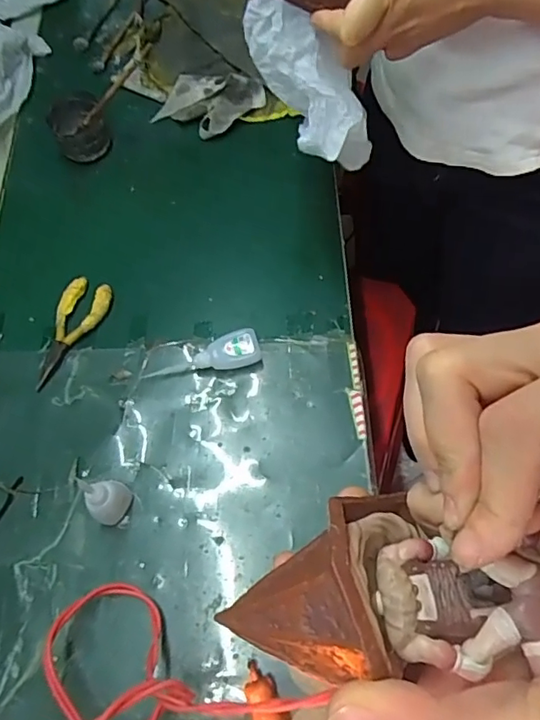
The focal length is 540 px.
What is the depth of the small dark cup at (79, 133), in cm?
66.2
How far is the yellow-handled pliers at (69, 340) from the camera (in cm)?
56.8
